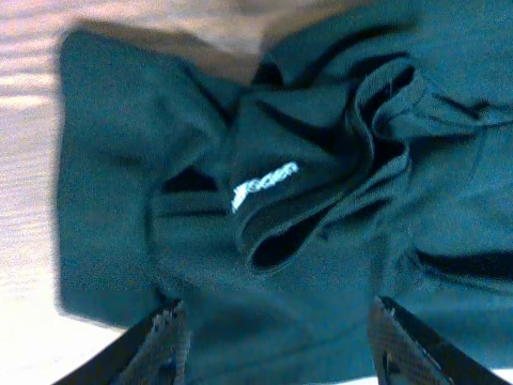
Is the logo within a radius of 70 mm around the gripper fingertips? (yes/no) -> No
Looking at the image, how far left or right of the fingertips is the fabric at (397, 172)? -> 59 mm to the right
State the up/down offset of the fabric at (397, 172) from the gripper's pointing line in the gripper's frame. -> 5 mm up
